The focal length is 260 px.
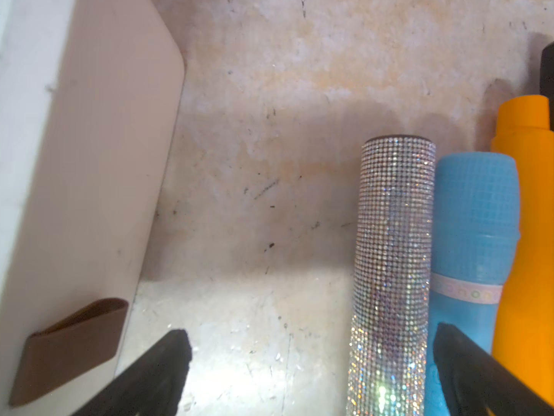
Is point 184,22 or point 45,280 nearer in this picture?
point 45,280

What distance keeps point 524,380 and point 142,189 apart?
0.21 m

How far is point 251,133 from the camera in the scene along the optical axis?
153 millimetres

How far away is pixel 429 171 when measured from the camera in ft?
0.40

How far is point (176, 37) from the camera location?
0.15 m

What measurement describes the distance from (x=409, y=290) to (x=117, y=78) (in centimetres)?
14.7

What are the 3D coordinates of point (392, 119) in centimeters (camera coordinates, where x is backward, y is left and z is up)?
(-15.5, -7.4, 5.3)

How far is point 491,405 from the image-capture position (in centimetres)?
6.3

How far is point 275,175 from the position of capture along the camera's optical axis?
0.502ft

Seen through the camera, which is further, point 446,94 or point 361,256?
point 446,94

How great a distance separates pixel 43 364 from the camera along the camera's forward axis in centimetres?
9.0

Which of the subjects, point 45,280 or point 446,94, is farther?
point 446,94

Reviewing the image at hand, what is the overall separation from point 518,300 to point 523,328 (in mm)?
13

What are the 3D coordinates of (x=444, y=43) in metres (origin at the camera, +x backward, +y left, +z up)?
(-0.156, -0.111, 0.102)

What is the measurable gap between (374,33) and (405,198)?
105 mm

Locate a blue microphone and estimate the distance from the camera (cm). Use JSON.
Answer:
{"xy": [472, 237], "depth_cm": 11.6}

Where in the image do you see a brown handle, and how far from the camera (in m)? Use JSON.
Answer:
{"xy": [66, 351], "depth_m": 0.097}

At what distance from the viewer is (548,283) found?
0.398 feet

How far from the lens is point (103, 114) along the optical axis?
96mm

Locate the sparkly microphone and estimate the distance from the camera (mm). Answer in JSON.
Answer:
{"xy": [393, 276], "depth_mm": 120}
